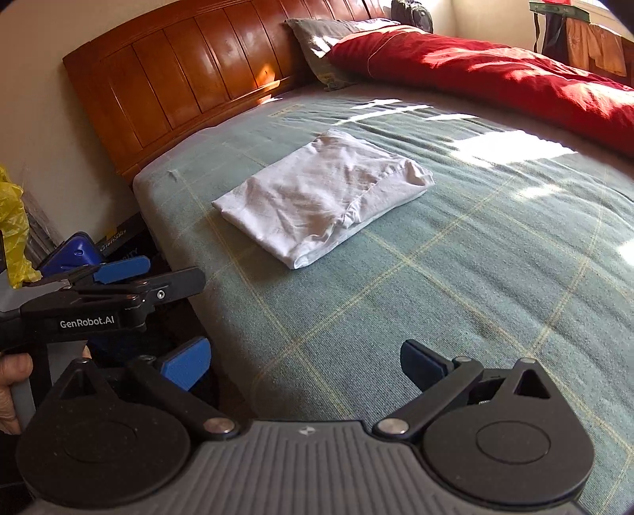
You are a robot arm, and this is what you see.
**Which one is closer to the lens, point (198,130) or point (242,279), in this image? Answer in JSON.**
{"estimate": "point (242,279)"}

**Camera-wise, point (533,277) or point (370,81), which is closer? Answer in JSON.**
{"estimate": "point (533,277)"}

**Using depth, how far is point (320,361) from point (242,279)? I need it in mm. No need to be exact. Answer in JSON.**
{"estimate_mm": 147}

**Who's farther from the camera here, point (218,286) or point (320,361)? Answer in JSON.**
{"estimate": "point (218,286)"}

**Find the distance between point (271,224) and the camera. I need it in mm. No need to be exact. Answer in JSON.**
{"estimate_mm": 376}

